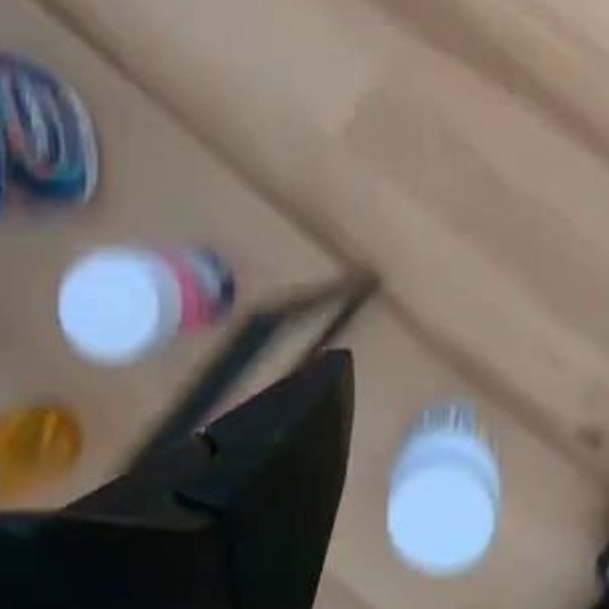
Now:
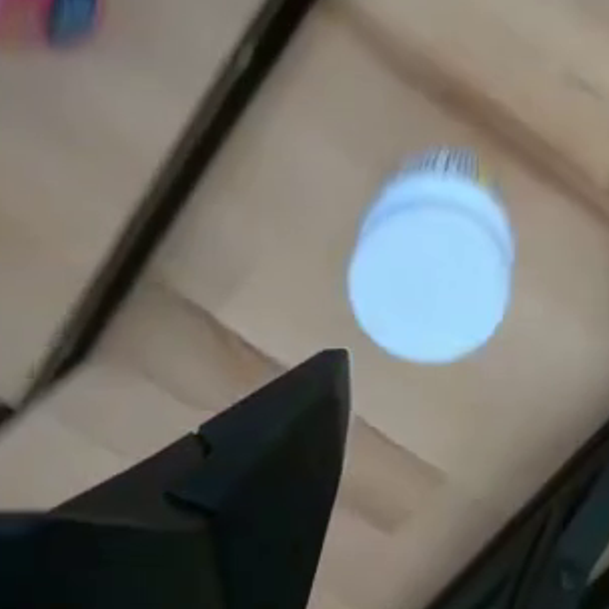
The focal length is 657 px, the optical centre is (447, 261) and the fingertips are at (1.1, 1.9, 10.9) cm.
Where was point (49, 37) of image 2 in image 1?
[209, 322]
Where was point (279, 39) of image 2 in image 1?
[344, 319]
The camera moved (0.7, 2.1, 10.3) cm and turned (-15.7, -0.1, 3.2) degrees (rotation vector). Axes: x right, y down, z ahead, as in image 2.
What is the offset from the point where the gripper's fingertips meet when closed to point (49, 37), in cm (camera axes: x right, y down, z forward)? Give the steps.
In image 1: (209, 322)
Lens distortion: small
Corrected for the turn = (209, 322) rotated by (15.7, 0.1, -3.2) degrees = (207, 154)
Shift in x = 207 - 49 = 158 px
Pixels from centre = 207 - 447 = -240 px
Depth = (focal length * move right - pixels from centre * move ahead) / shift = (657 * 0.7 - (-240) * 10.3) / 158 = (459.9 - (-2472)) / 158 = 2931.9 / 158 = 18.6 cm
Right of the camera = (x - centre x) * depth / focal length = (49 - 447) * 18.6 / 657 = -11.3 cm
Down from the camera = (y - centre y) * depth / focal length = (37 - 261) * 18.6 / 657 = -6.3 cm
Offset = (right, down, depth) - fingertips = (-11.3, -6.3, 18.6) - (1.1, 1.9, 10.9) = (-12.4, -8.2, 7.7) cm
If I closed now, would that point be between the fingertips? no
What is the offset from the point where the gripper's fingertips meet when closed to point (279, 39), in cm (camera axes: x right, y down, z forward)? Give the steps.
In image 1: (344, 319)
Lens distortion: small
Corrected for the turn = (344, 319) rotated by (15.7, 0.1, -3.2) degrees = (342, 143)
Shift in y = 143 - 39 = 104 px
Pixels from centre = 143 - 261 = -118 px
Depth = (focal length * move down - pixels from centre * move ahead) / shift = (657 * 2.1 - (-118) * 10.3) / 104 = (1379.7 - (-1215.4)) / 104 = 2595.1 / 104 = 25.0 cm
Right of the camera = (x - centre x) * depth / focal length = (279 - 447) * 25.0 / 657 = -6.4 cm
Down from the camera = (y - centre y) * depth / focal length = (39 - 261) * 25.0 / 657 = -8.4 cm
Offset = (right, down, depth) - fingertips = (-6.4, -8.4, 25.0) - (1.1, 1.9, 10.9) = (-7.5, -10.3, 14.1) cm
If I closed now, would that point be between the fingertips? no
